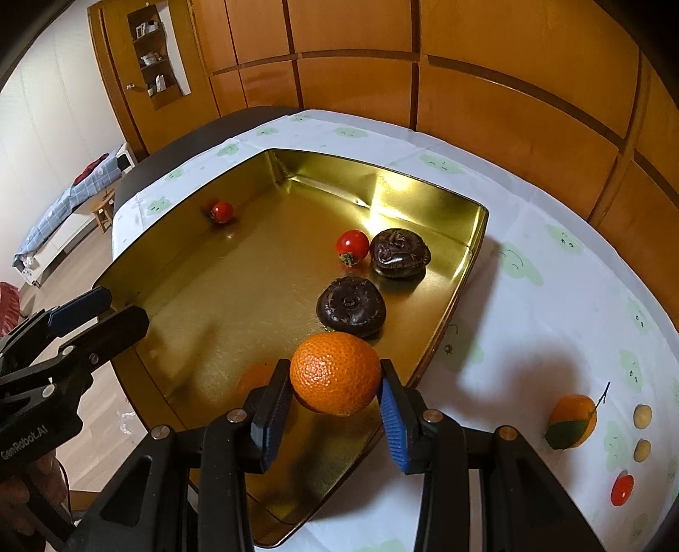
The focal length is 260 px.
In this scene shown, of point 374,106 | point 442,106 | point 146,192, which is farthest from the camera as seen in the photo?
point 374,106

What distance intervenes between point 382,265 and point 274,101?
81.1 cm

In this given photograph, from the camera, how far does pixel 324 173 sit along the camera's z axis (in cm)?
27.8

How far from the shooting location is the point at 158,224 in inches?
8.78

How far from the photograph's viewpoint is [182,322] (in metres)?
0.208

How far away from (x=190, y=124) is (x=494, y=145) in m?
2.592

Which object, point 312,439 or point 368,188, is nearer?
point 312,439

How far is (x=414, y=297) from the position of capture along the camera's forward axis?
201mm

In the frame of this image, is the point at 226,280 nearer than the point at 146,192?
Yes

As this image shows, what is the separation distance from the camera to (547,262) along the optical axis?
0.212 metres

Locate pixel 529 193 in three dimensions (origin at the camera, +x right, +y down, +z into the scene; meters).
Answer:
(0.290, -0.153, 0.283)

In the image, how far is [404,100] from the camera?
0.392 meters

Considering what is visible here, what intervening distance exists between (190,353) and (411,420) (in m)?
0.185

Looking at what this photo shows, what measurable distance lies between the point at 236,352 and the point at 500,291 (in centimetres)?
22.8

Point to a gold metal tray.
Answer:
[441, 327]

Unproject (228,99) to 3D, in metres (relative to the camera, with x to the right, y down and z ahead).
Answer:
(-0.478, -0.891, 0.860)

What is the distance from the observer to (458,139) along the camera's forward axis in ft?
1.213

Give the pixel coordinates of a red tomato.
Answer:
(622, 489)

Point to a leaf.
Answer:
[571, 426]

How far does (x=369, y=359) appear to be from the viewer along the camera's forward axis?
0.328 feet
